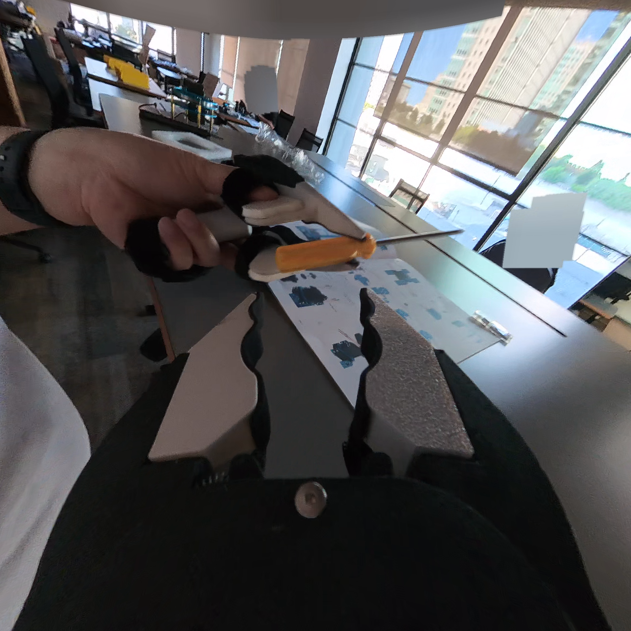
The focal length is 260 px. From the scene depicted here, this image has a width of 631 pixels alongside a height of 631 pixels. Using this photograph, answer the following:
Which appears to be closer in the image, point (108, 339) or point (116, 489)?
point (116, 489)

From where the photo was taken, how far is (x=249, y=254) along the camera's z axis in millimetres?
210

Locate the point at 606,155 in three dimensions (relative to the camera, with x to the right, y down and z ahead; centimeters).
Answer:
(269.4, -148.2, 245.3)

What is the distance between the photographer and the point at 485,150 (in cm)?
317.5

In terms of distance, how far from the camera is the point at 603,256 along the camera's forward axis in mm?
2578

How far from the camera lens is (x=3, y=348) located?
0.552 feet

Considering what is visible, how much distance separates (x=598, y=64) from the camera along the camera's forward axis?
239.2 cm

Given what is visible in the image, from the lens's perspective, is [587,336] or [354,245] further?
[587,336]

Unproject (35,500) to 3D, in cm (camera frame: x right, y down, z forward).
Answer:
(-15.9, 10.5, 15.1)

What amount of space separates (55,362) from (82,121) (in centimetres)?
210.0

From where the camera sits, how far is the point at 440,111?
3.518 m

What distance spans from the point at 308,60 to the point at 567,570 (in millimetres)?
6721

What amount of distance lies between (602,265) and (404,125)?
3.069 meters

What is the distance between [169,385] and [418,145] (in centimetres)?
473.2

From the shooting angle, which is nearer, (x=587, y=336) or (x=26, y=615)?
(x=26, y=615)

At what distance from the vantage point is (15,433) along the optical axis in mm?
152

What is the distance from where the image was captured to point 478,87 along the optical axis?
3144 mm
